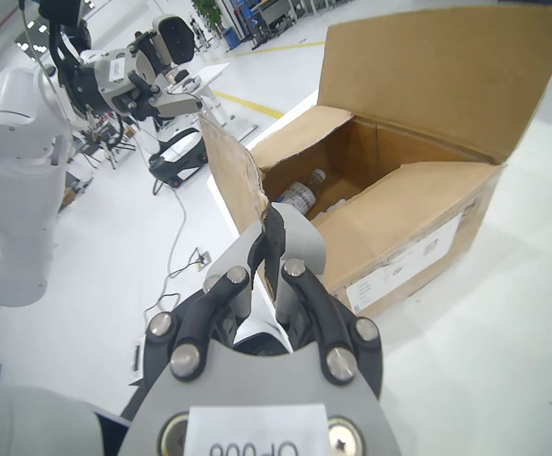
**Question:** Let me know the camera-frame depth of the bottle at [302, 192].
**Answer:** 37.6 cm

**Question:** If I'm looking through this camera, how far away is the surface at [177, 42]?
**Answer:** 25.9 cm

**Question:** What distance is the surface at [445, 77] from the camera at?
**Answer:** 17.7 cm

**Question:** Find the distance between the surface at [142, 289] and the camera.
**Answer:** 158.8 cm

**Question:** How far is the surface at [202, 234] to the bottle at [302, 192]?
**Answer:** 139.9 cm

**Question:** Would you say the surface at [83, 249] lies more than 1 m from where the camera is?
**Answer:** Yes

